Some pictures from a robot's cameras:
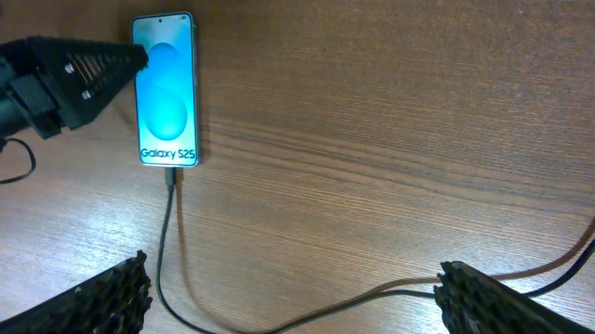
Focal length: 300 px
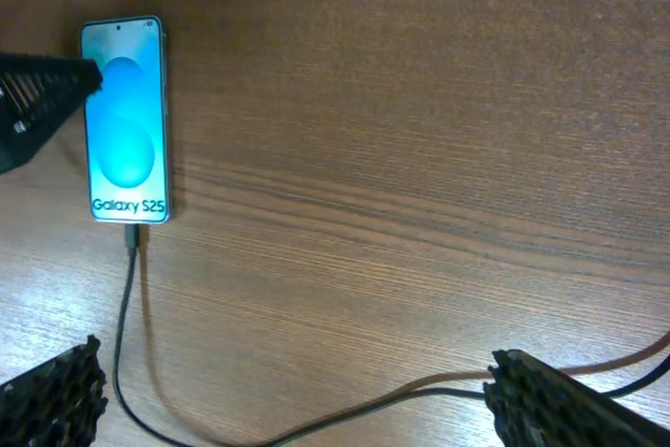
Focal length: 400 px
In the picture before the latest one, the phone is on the left.
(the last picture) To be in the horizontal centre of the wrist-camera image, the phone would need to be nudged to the right.
